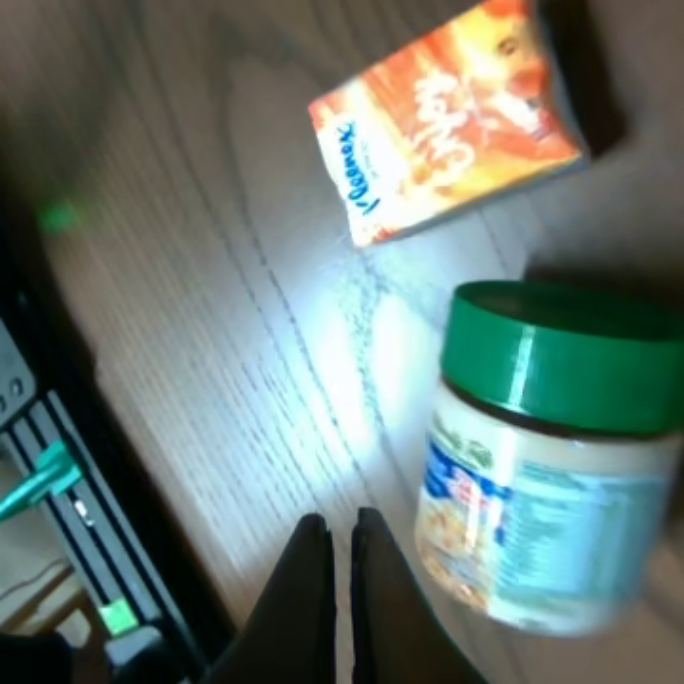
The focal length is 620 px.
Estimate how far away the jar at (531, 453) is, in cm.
15.4
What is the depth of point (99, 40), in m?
0.272
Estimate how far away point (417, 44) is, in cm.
17.9
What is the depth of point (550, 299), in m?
0.178
